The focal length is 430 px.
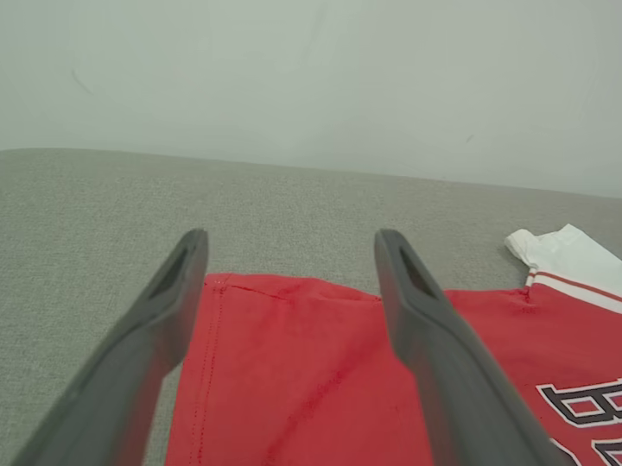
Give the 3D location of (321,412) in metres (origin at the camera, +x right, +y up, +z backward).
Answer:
(0.005, -0.096, -0.235)

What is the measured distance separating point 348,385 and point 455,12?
497 mm

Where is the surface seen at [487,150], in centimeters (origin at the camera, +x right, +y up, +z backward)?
(27.4, 12.9, -66.6)

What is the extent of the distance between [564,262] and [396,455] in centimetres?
25.2

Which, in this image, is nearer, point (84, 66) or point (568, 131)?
point (84, 66)

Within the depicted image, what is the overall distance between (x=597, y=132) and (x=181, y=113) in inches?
24.96

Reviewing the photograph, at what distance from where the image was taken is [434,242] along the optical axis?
381 millimetres

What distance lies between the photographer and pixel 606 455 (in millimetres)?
250

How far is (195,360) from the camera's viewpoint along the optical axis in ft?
0.795

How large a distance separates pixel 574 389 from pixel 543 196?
0.309 m

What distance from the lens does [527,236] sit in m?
0.375

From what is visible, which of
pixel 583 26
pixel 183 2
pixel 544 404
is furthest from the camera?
pixel 583 26

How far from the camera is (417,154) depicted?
657 millimetres

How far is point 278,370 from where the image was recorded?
0.800ft

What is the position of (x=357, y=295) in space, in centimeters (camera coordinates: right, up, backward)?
(3.2, -4.4, -30.4)

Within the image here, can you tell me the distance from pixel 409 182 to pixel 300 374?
30.0cm

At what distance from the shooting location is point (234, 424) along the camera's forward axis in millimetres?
220

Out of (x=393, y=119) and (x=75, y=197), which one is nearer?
(x=75, y=197)

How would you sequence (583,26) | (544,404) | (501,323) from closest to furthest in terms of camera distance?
1. (544,404)
2. (501,323)
3. (583,26)

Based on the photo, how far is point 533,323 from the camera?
0.312 metres

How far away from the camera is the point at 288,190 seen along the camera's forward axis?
0.418 meters

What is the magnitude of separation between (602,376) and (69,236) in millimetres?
386

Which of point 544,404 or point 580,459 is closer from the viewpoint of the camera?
point 580,459
